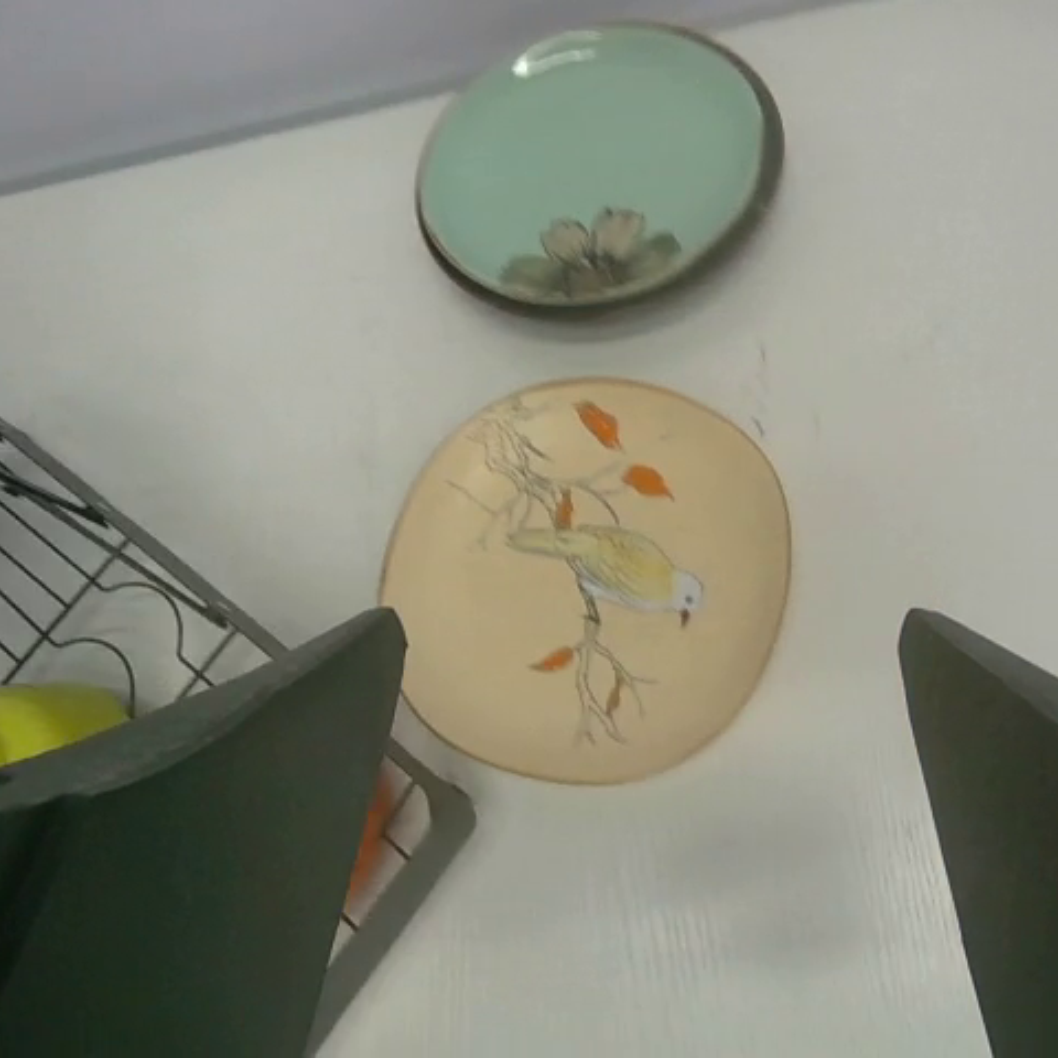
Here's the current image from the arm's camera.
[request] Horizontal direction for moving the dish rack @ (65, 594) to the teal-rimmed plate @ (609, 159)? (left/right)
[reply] Right.
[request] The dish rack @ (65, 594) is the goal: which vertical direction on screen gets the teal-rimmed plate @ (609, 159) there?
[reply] Down.
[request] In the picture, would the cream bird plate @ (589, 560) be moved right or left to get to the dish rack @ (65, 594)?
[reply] Left.
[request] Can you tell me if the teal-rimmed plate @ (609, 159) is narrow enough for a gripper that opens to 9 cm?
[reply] No.
